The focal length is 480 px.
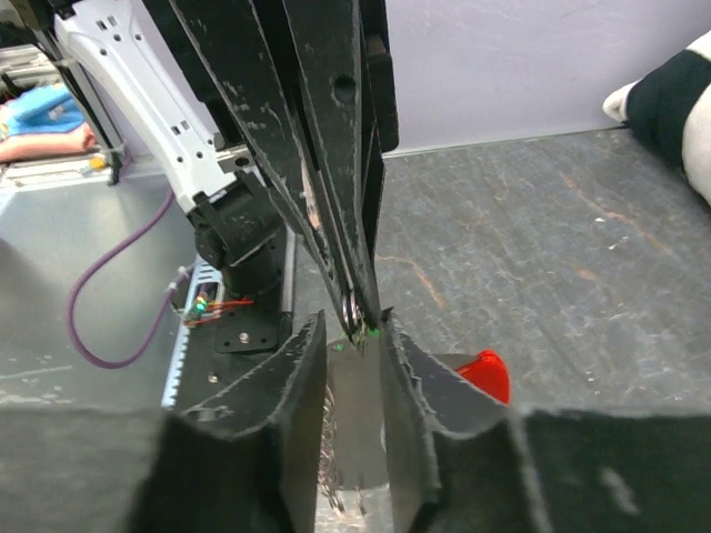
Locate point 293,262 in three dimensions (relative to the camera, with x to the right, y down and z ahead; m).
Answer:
(-0.077, -0.005, 0.600)

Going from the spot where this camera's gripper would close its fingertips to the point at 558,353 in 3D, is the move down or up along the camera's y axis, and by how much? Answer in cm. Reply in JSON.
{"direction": "down", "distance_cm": 7.0}

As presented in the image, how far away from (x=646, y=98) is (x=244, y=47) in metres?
0.647

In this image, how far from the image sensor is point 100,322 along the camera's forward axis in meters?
0.564

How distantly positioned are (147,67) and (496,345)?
0.426 meters

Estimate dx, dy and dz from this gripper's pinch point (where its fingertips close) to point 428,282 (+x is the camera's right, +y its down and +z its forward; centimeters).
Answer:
(8.5, 0.1, 40.5)

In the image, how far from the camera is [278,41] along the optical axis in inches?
5.45

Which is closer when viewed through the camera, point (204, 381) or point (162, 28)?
point (162, 28)

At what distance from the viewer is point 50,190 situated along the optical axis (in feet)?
2.505

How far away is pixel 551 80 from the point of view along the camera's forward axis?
2.415ft

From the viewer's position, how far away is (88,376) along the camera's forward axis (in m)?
0.514

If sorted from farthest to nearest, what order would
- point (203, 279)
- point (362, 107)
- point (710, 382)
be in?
point (203, 279)
point (710, 382)
point (362, 107)

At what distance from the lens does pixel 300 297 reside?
56.4cm

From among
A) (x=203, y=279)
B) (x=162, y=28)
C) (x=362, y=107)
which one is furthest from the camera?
(x=203, y=279)

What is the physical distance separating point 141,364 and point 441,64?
1.895 ft

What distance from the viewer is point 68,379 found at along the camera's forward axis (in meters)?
0.516

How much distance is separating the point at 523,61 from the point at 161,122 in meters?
0.538

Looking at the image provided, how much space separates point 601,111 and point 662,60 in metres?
0.104

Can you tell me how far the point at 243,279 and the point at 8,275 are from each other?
14.07 inches

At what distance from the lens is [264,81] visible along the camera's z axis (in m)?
0.143

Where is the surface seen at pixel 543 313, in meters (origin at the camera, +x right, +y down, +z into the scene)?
(0.201, 0.050, 0.509)

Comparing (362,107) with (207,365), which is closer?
(362,107)

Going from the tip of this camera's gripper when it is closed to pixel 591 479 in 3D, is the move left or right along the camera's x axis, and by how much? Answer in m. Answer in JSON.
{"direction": "right", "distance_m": 0.020}

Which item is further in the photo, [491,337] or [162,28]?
[491,337]

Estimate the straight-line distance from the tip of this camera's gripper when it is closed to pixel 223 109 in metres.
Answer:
0.095

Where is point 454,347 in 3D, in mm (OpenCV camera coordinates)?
(102, 83, 493)

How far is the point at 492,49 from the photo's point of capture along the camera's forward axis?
698 mm
